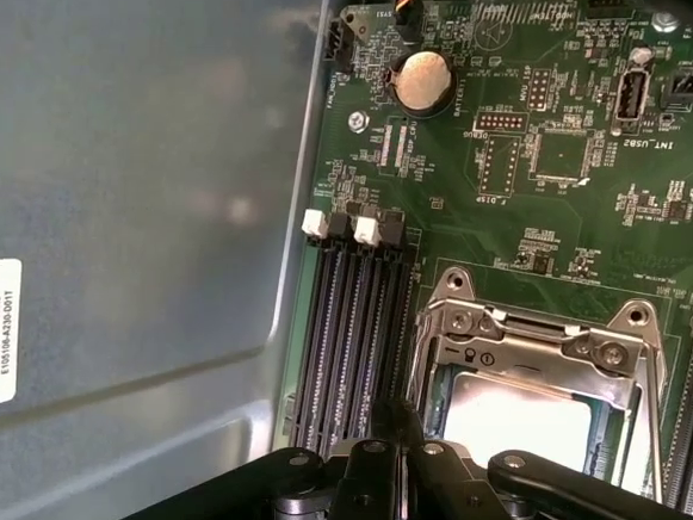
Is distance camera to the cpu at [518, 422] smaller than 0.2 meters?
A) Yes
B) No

A

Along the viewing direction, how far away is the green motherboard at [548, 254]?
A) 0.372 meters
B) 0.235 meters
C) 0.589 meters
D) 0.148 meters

D

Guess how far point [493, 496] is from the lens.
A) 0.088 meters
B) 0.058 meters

A

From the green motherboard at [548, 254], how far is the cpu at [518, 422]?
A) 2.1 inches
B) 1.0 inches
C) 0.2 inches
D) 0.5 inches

A

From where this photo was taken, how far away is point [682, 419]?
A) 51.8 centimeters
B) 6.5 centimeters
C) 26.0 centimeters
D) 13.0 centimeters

D

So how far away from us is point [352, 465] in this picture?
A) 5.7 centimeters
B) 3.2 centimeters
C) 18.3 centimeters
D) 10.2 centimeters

D

